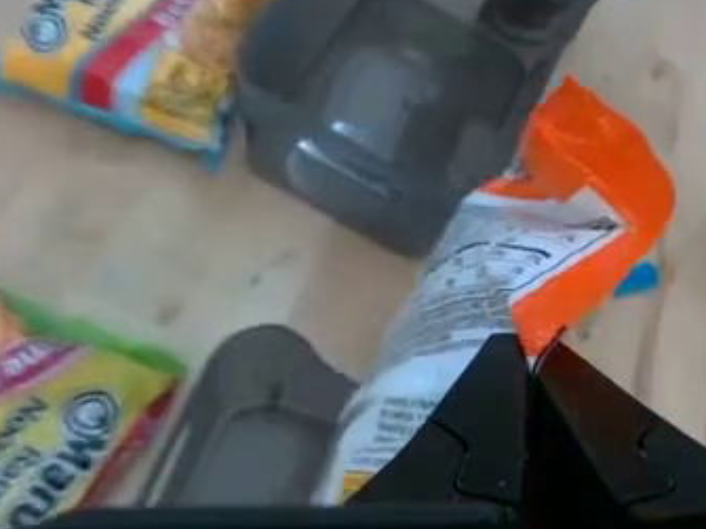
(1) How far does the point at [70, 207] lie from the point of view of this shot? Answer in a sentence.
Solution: It's 348 mm away.
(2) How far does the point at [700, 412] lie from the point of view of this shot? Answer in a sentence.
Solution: It's 365 mm away.
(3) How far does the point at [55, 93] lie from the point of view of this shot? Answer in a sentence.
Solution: It's 349 mm away.
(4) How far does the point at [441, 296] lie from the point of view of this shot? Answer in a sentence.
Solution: It's 113 mm away.
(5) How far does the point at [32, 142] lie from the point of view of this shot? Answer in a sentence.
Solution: It's 357 mm away.
